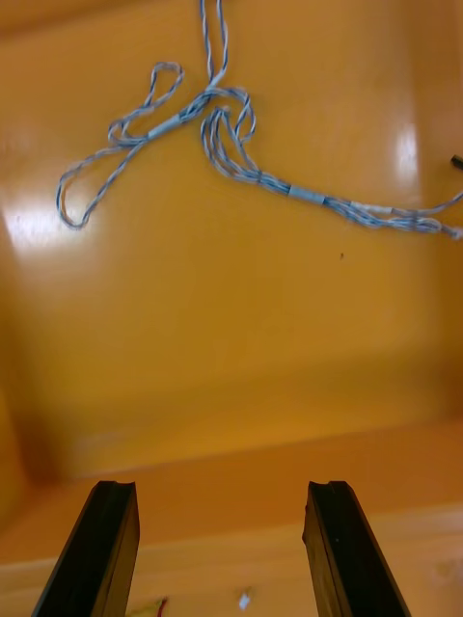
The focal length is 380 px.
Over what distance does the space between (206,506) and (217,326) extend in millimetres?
99

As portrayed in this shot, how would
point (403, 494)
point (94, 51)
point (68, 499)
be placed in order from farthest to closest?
point (68, 499), point (94, 51), point (403, 494)

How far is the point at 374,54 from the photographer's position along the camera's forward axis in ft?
0.651

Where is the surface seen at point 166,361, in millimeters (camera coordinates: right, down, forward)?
(-35, 32, 234)

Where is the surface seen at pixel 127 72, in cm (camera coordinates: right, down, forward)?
(-5.2, -12.9, 20.7)

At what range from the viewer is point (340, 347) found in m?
0.226

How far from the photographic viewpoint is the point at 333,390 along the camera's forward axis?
231 millimetres

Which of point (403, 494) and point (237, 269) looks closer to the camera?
point (403, 494)

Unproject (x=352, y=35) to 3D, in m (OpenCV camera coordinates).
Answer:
(0.068, -0.144, 0.198)

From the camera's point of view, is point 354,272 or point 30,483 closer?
point 354,272

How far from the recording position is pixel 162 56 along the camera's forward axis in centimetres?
20.4

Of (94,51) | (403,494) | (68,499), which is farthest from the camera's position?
(68,499)

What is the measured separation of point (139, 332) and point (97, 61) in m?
0.153

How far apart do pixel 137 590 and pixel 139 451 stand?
7.6 centimetres

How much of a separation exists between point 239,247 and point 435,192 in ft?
0.366

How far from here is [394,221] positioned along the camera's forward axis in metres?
0.211

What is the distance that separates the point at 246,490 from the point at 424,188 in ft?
0.632

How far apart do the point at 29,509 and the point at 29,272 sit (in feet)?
0.475

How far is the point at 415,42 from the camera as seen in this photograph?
196 millimetres

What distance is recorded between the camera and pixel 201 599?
10.27 inches

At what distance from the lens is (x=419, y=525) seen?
0.174m

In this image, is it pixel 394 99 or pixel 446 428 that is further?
pixel 446 428

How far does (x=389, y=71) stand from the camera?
0.199 m
